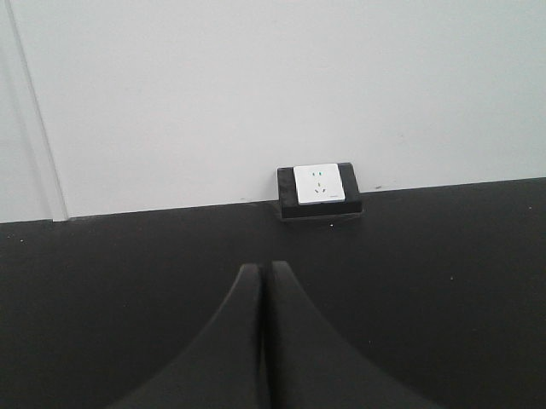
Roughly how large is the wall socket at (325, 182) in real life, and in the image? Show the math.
Physical size ≈ 8.5 cm
Edge pixels: (296, 186), (341, 181)
Apparent size = sqrt((341 - 296)^2 + (186 - 181)^2) = 45 px
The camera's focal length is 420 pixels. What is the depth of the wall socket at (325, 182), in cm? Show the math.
Distance = focal length * physical size / apparent size = 420 * 8.5 / 45 = 79.3 cm
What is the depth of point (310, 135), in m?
0.80
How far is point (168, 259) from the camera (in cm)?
65.5
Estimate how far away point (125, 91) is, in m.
0.75
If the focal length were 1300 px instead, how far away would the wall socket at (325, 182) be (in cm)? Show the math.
Distance = focal length * physical size / apparent size = 1300 * 8.5 / 45 = 245.6 cm
